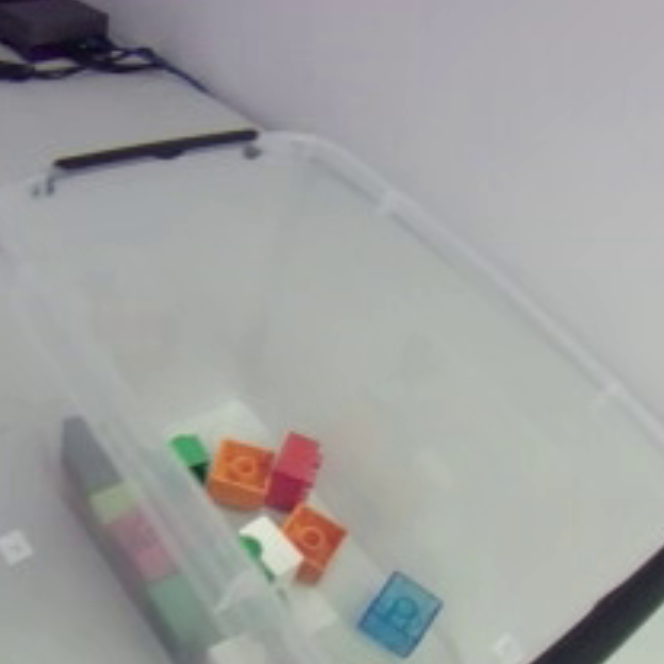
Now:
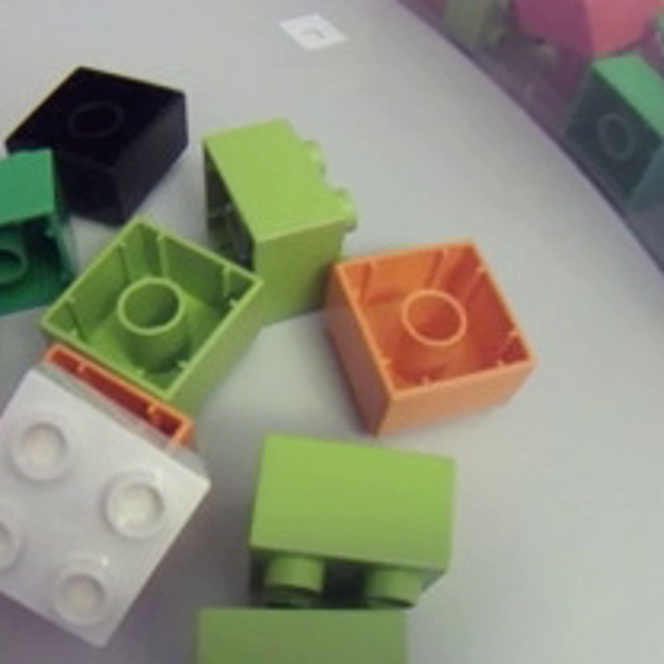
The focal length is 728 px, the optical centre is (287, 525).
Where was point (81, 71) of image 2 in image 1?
out of view
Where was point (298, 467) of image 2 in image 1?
out of view
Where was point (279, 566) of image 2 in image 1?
out of view
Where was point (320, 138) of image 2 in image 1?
[10, 638]
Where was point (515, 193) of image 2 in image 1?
out of view
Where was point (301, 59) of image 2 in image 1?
[6, 573]
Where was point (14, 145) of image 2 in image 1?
out of view
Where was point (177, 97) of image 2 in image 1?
out of view
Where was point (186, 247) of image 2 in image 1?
out of view
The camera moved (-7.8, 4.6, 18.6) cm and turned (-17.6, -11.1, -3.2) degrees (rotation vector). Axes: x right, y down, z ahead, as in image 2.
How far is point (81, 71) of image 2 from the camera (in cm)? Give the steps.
In image 1: out of view, so can't triangulate
Depth by eye ~ 15.0 cm
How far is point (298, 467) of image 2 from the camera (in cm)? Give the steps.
In image 1: out of view, so can't triangulate
Depth by eye ~ 11.4 cm
